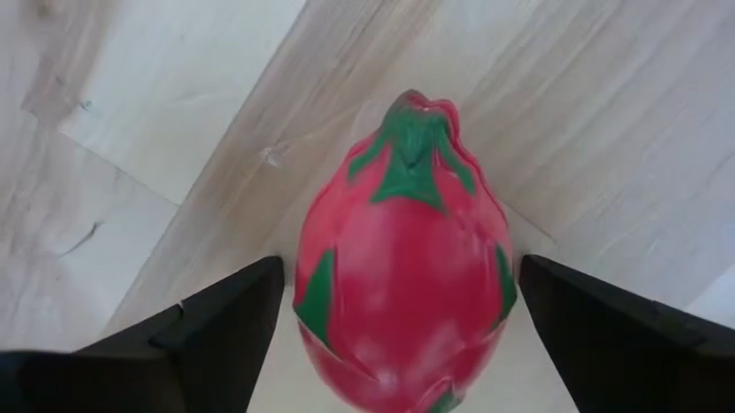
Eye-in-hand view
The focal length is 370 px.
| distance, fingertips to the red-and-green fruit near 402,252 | 5.0cm. |
